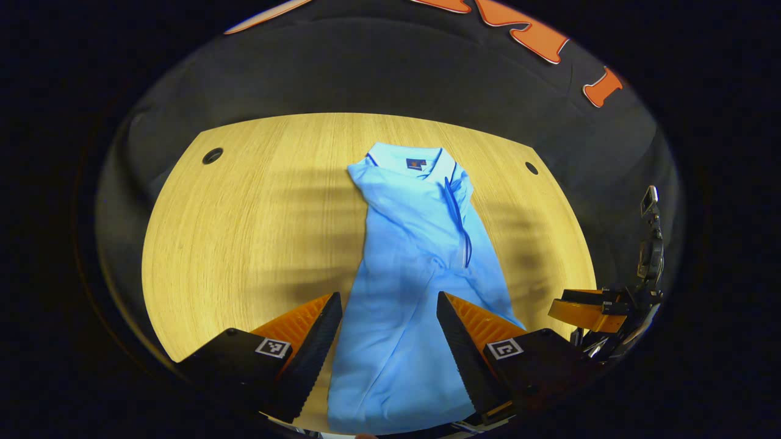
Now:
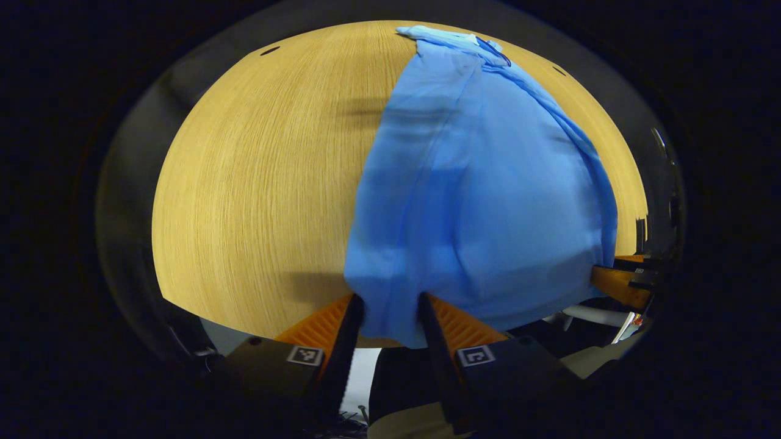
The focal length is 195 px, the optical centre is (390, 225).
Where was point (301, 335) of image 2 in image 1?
on the gripper
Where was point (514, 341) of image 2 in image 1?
on the gripper
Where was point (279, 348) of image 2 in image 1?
on the gripper
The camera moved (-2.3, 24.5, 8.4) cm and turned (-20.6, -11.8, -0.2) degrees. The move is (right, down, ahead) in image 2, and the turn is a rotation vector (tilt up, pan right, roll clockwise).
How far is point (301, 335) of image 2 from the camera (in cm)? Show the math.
Same point in image 1: it moves with the camera, so can't triangulate
Depth by eye: about 8.8 cm
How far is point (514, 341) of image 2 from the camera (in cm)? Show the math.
Same point in image 1: it moves with the camera, so can't triangulate
Depth by eye: about 6.7 cm
